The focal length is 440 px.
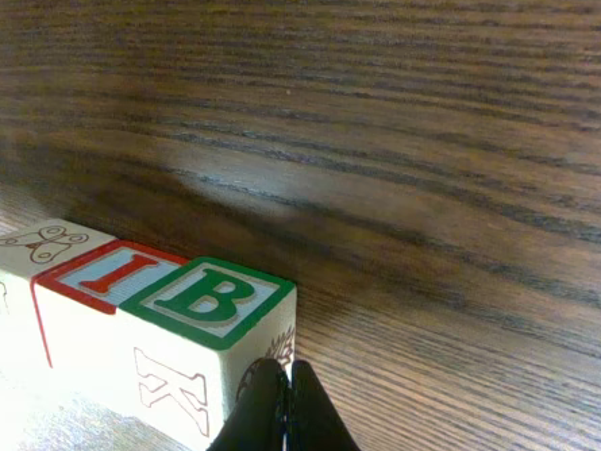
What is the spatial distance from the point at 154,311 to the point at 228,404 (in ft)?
0.081

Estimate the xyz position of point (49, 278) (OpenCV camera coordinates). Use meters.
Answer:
(-0.062, 0.013, 0.105)

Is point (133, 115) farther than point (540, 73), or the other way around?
point (133, 115)

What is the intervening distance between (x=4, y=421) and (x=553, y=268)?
271mm

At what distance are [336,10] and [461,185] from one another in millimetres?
40

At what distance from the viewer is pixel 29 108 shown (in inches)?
5.22

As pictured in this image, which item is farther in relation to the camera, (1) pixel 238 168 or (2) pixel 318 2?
(1) pixel 238 168

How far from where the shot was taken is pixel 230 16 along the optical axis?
9.2 centimetres

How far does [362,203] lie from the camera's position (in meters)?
0.092

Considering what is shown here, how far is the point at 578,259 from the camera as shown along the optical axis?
0.252 feet

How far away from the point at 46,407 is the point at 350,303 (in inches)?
6.83

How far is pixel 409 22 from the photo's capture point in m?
0.077

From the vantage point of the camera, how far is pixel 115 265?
4.40 inches

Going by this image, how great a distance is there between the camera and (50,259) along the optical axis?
114 millimetres

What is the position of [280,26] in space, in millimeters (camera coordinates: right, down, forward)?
(-4, -40, 87)

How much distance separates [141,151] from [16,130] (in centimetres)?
5.6

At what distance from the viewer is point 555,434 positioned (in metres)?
0.089

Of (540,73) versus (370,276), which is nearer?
(540,73)

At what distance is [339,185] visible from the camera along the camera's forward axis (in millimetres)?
93

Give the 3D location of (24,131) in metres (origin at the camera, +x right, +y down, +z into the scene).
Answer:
(-0.089, -0.031, 0.138)
